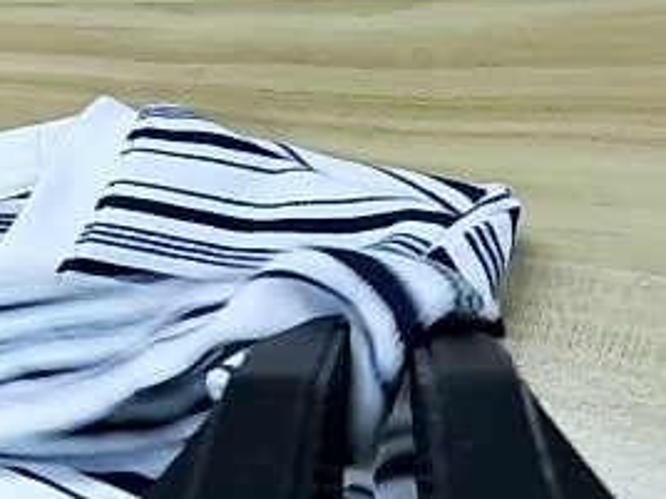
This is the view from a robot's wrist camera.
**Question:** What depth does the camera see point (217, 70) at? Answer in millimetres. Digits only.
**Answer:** 220

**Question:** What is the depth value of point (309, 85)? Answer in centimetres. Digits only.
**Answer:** 20.1

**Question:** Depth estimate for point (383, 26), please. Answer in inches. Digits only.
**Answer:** 8.1

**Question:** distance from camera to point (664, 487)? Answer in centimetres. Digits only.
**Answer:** 10.6

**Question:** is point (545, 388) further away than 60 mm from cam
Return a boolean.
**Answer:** true

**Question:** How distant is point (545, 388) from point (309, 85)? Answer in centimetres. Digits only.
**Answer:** 11.1

